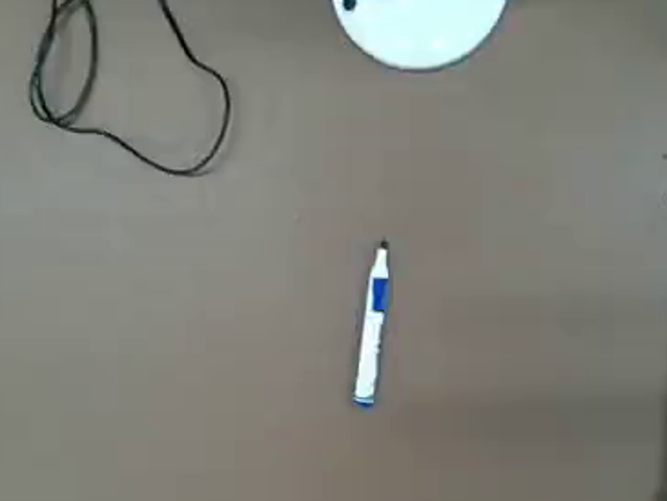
**Question:** Estimate how far from the lens the marker at (372,328) is. Report lengths in meters.
**Answer:** 0.581 m

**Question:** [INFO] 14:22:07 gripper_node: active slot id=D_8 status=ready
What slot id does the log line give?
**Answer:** D_8

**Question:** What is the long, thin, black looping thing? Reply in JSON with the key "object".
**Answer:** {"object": "cable"}

**Question:** So how far away from us is the spot at pixel (294,17) in this picture (meters)?
**Answer:** 0.590 m

**Question:** what depth is the spot at pixel (148,303) at
Report lengths in meters.
**Answer:** 0.593 m

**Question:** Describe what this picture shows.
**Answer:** A white and blue marker lies uncapped on a plain brownish-grey surface, with a looped black cable at the upper left and part of a round white object at the top edge.

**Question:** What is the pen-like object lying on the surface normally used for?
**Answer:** Writing or drawing

**Question:** If I'm looking through this camera, how far away is the spot at pixel (350,474) (meters)?
**Answer:** 0.588 m

